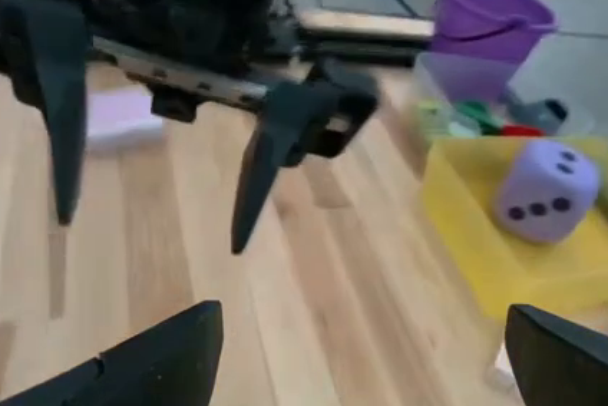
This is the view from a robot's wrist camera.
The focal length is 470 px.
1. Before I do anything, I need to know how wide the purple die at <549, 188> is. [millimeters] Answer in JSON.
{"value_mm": 80}
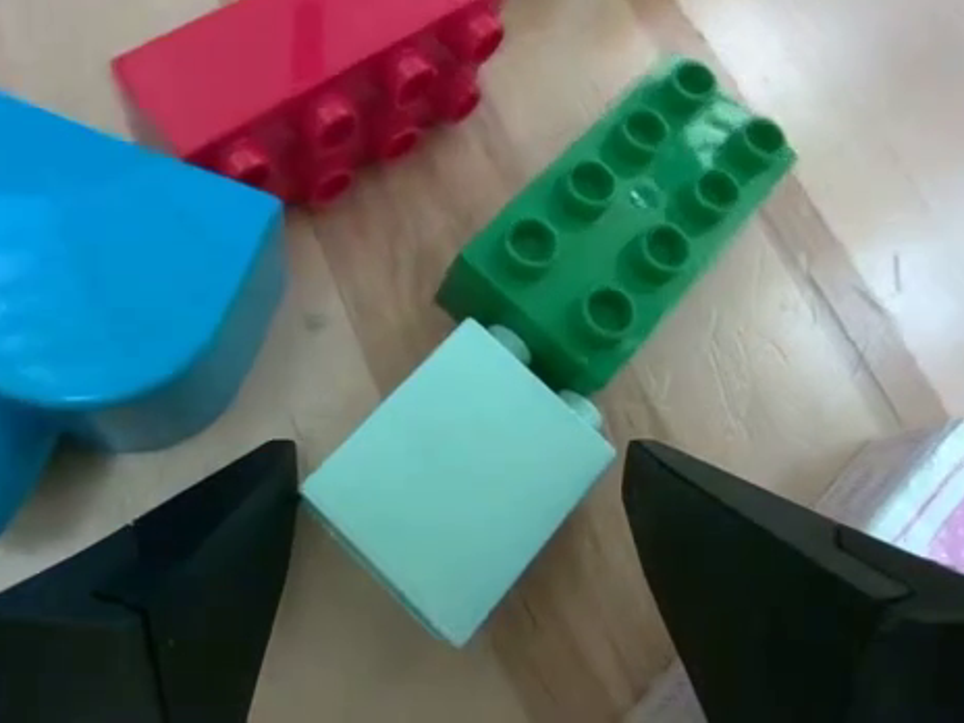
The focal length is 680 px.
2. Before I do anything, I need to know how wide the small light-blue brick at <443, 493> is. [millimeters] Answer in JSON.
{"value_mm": 35}
